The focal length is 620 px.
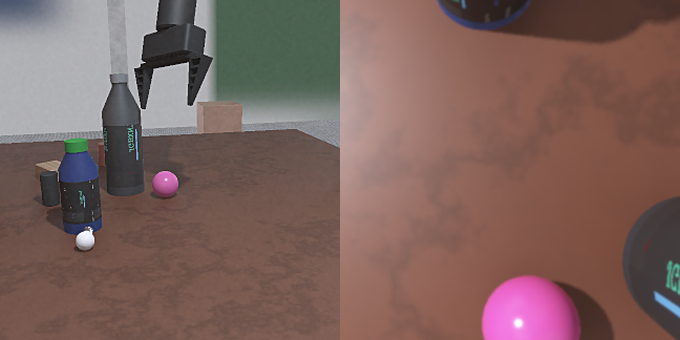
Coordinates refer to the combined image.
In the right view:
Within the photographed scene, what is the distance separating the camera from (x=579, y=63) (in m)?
0.310

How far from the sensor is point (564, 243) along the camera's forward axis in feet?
1.010

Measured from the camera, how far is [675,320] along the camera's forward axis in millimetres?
227

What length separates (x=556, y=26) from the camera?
31.0cm

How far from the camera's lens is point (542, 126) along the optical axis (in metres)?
0.309

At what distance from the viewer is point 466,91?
1.011ft

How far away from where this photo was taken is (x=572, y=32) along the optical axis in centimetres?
31.0

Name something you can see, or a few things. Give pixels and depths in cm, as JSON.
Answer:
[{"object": "ball", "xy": [531, 325], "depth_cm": 26.4}]

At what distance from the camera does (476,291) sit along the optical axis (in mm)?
306
